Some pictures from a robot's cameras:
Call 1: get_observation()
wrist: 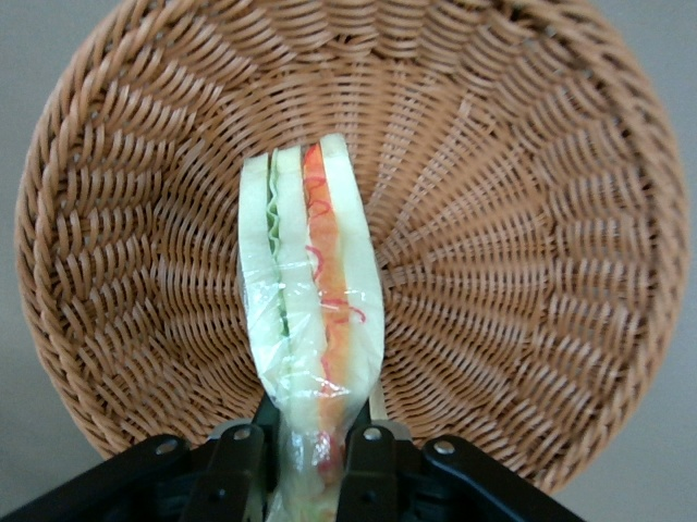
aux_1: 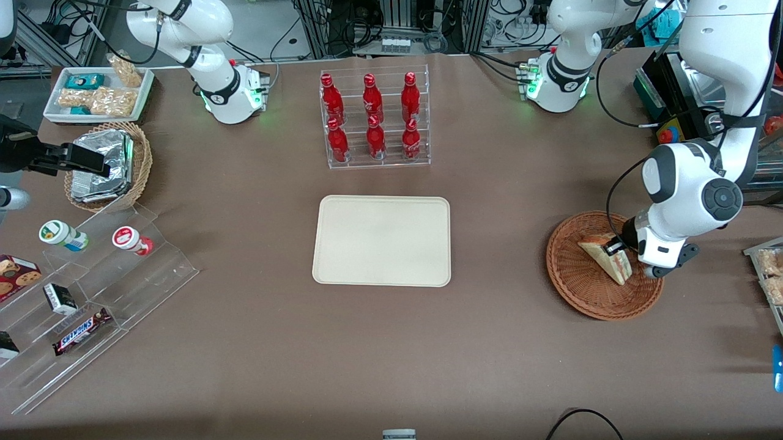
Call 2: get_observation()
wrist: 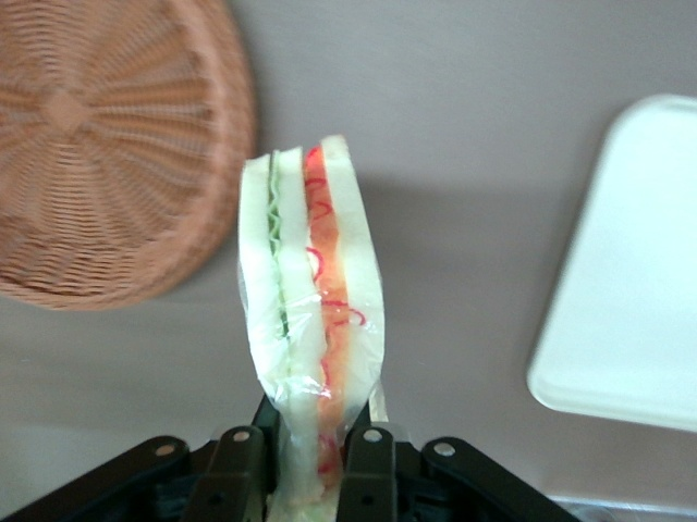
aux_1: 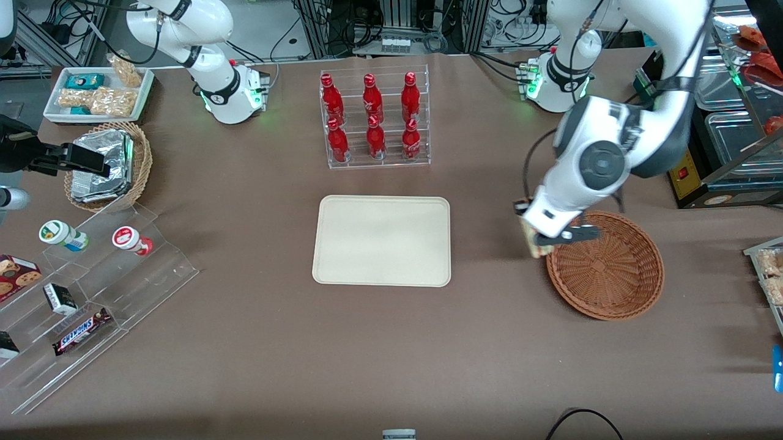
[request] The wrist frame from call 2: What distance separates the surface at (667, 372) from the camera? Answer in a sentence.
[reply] It's roughly 37.0 centimetres from the lens.
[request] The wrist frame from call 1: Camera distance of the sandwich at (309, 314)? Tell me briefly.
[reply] Depth: 14.0 centimetres.
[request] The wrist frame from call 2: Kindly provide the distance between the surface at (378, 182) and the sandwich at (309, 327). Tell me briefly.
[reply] Estimated: 21.3 centimetres.
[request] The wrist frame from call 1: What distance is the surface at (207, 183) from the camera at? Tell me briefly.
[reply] Maybe 21.5 centimetres.
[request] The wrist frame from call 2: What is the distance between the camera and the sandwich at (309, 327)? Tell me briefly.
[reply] Roughly 13.8 centimetres.
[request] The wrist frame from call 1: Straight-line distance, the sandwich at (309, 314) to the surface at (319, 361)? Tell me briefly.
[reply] Roughly 1.6 centimetres.
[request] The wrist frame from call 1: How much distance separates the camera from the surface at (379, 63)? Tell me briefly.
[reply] Looks like 20.3 centimetres.
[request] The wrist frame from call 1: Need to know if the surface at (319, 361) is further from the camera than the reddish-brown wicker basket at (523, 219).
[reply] no
